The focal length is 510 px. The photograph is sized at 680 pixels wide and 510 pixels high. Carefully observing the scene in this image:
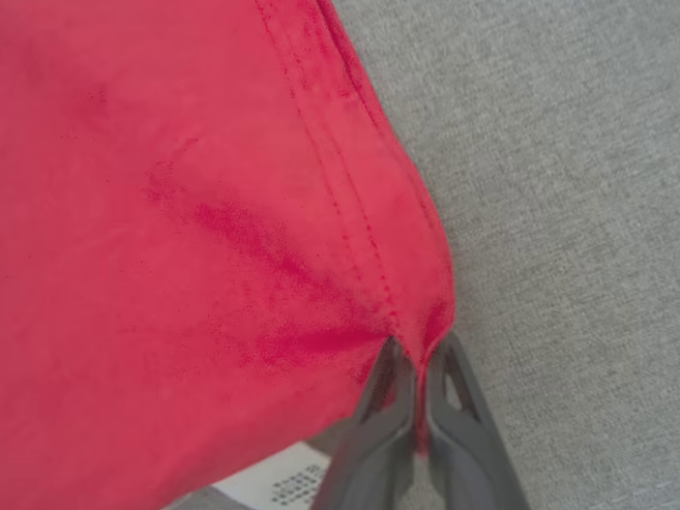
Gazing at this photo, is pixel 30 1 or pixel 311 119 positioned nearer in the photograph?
pixel 311 119

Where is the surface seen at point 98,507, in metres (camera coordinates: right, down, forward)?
(-0.071, 0.075, 0.155)

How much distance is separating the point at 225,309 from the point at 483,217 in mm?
78

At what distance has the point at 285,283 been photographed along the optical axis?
15.0cm

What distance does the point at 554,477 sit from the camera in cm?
11.9

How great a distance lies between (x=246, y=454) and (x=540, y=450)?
8.0 centimetres

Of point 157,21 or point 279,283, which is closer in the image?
point 279,283

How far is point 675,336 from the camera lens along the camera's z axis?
0.115 meters

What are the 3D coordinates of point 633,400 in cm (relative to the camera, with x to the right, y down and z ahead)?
(7.6, 3.7, 11.6)

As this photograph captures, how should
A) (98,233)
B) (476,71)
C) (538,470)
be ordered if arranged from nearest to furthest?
(538,470)
(476,71)
(98,233)

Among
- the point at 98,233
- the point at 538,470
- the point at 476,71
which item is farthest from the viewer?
the point at 98,233

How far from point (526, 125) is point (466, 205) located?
2.7 centimetres

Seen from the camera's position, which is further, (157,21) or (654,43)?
(157,21)

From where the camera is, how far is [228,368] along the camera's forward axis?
149 millimetres

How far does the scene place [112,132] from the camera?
17.4 centimetres

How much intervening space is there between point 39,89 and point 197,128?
0.194 ft

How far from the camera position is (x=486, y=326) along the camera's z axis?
5.07 inches

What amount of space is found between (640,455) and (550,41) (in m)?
0.115

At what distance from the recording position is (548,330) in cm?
12.5

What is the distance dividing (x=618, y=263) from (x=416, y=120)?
67mm

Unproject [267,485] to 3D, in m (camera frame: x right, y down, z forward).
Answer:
(-0.020, 0.064, 0.139)

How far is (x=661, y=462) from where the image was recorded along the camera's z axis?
11.2 centimetres

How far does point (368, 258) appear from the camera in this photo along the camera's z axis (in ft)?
0.451
